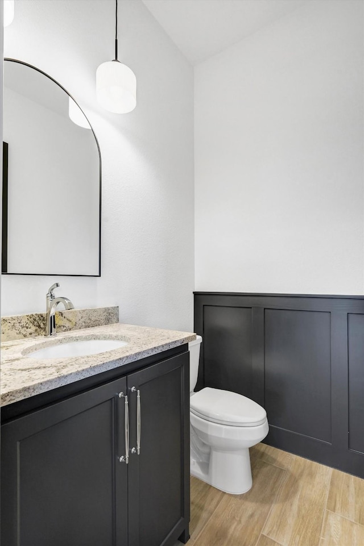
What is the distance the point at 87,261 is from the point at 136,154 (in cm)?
76

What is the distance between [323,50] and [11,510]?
2604 millimetres

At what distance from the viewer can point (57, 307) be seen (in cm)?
133

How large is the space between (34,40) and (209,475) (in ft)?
7.72

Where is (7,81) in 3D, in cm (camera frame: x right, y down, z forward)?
(-71, -77, 114)

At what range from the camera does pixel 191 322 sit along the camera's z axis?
2279 millimetres

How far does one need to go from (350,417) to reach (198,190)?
1891mm

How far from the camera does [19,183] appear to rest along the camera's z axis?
3.90ft

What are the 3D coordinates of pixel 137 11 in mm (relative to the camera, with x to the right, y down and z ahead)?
(-279, -1661, 1787)

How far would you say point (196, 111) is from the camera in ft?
7.72

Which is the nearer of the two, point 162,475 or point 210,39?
point 162,475

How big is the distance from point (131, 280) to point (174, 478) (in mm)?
1007

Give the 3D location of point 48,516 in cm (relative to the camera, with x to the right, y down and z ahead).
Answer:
(-34, 61, 71)

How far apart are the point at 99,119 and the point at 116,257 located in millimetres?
742

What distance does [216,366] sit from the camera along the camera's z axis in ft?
7.20

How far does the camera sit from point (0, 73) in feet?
1.50

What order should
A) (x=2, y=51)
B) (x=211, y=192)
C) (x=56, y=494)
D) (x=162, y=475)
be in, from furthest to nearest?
(x=211, y=192) > (x=162, y=475) > (x=56, y=494) > (x=2, y=51)

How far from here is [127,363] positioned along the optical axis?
0.93 m

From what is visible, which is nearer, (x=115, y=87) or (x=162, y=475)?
(x=162, y=475)

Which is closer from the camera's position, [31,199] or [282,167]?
[31,199]

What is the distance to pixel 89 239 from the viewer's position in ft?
4.83

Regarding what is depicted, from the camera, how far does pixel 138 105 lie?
1.79m

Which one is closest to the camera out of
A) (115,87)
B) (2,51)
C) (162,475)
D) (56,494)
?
(2,51)
